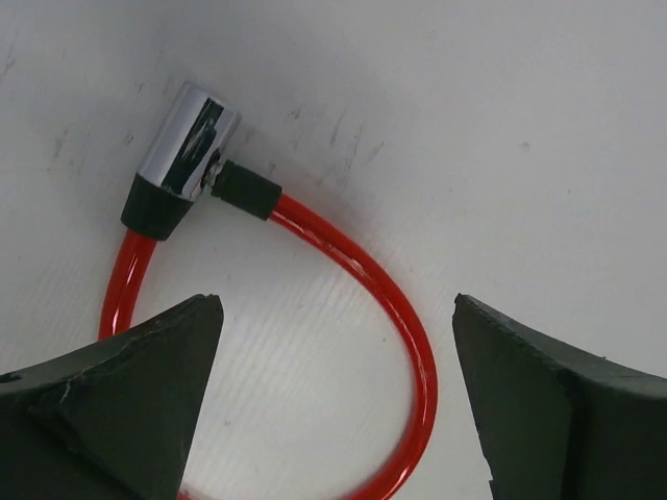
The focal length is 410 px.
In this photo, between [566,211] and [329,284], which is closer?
[329,284]

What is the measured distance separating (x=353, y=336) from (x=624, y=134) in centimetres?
18.3

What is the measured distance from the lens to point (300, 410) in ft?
0.72

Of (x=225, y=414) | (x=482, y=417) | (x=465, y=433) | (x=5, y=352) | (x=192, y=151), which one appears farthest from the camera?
(x=465, y=433)

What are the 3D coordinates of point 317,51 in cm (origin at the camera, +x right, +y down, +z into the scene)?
(-0.7, -8.6, 17.2)

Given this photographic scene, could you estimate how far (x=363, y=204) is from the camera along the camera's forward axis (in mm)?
196

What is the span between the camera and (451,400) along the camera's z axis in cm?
24.3

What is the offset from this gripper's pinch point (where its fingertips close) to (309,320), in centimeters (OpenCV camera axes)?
(-1.3, 1.5, 5.7)

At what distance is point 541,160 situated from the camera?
0.21m

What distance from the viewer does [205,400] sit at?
0.676 feet

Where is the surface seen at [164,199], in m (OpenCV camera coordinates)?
(-0.065, -0.021, 0.156)

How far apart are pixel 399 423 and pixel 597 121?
0.20m

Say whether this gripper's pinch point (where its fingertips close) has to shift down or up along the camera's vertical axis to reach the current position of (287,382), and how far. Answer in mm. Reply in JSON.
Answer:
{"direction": "down", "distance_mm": 49}

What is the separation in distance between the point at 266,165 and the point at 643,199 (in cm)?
21.6

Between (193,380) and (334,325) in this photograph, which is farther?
(334,325)

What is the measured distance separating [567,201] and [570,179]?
0.039ft

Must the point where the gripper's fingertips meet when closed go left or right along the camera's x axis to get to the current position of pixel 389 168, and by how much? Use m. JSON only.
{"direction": "right", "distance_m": 0.026}

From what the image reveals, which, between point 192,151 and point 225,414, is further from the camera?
point 225,414

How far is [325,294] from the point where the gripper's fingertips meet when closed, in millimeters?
55

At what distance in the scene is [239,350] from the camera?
0.664ft

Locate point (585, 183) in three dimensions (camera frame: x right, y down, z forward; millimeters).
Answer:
(138, -38, 222)

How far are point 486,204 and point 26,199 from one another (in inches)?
8.19

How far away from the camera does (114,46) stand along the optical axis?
0.15m

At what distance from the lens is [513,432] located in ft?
0.32

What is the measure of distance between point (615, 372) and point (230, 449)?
0.640ft

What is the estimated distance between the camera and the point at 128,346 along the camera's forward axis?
9.3 centimetres

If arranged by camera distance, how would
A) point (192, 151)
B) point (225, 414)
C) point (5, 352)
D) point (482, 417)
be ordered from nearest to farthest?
point (482, 417) < point (192, 151) < point (5, 352) < point (225, 414)
